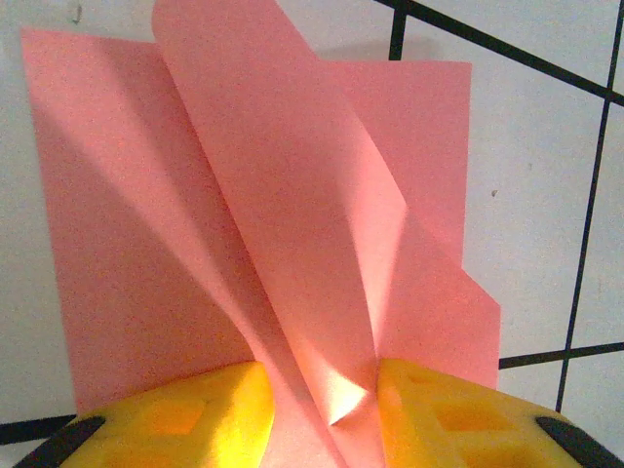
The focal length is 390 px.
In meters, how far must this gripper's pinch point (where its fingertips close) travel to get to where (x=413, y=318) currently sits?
0.028

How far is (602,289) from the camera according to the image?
147 millimetres

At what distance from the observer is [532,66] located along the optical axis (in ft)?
0.373

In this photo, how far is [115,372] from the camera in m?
0.073

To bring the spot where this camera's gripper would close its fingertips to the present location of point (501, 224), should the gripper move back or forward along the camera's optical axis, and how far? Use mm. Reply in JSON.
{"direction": "forward", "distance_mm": 22}

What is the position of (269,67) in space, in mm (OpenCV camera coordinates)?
(-8, -33, 76)

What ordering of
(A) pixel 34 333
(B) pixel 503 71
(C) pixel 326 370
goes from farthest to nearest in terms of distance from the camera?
1. (B) pixel 503 71
2. (C) pixel 326 370
3. (A) pixel 34 333

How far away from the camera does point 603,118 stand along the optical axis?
13.3 centimetres

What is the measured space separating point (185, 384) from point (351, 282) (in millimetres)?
40

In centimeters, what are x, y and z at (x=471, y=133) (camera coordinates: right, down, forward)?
(4.4, -2.8, 10.6)

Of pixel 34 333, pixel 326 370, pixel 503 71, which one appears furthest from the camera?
pixel 503 71

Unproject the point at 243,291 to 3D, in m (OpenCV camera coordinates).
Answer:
(-0.014, 0.012, 0.082)

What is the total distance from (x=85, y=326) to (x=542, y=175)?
132 mm

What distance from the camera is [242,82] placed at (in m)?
0.074

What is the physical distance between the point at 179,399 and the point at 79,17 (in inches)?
2.69

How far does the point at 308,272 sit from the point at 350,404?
0.034m

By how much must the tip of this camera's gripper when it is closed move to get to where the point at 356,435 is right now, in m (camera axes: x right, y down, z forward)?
(0.010, 0.013, -0.002)

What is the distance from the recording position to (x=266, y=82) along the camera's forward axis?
0.076 m

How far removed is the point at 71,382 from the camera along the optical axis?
70 millimetres

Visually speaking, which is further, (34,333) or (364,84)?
(364,84)

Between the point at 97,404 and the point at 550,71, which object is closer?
the point at 97,404

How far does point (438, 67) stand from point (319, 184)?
47 mm

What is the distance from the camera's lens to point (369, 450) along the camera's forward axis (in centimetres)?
9.2

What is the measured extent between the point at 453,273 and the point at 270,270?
50 millimetres

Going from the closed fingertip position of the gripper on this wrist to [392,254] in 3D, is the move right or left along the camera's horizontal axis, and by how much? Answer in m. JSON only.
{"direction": "right", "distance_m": 0.018}

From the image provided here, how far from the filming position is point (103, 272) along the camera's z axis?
0.070m

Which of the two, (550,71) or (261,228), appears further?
(550,71)
